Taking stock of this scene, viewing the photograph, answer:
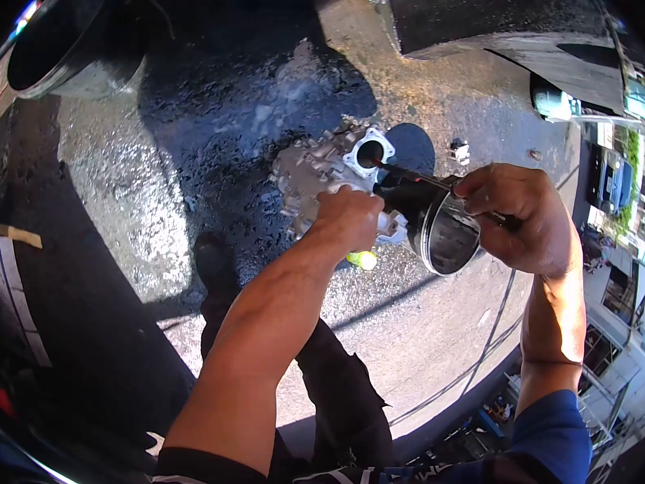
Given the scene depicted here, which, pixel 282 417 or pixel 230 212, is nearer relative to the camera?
pixel 230 212

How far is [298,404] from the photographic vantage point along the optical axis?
1.33 m

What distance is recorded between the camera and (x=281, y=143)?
2.349 feet

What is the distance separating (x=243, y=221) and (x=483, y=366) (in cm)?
391.2

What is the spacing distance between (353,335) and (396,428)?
234.8cm

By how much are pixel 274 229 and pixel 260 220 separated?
0.06 meters

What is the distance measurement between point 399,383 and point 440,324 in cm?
62.6

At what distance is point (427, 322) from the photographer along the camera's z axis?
1425mm

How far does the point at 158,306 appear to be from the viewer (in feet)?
2.45

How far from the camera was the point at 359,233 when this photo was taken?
33.0cm

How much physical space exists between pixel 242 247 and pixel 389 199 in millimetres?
530

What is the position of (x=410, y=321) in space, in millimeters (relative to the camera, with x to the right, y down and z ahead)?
(519, 461, 1349)

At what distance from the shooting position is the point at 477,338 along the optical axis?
6.729 ft

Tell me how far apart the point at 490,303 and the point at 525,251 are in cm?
222.8

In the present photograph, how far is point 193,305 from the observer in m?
0.80

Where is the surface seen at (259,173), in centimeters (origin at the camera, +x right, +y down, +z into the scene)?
(-19.1, -21.0, 71.9)

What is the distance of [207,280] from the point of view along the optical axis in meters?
0.79

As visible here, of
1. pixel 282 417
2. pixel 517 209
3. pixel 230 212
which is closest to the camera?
pixel 517 209

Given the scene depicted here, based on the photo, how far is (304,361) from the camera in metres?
0.62

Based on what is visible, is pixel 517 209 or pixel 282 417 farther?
pixel 282 417

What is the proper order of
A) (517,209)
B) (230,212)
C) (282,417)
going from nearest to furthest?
1. (517,209)
2. (230,212)
3. (282,417)

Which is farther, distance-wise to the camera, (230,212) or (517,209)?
(230,212)

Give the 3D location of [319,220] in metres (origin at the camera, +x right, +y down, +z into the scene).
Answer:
(-0.004, -0.028, 0.328)
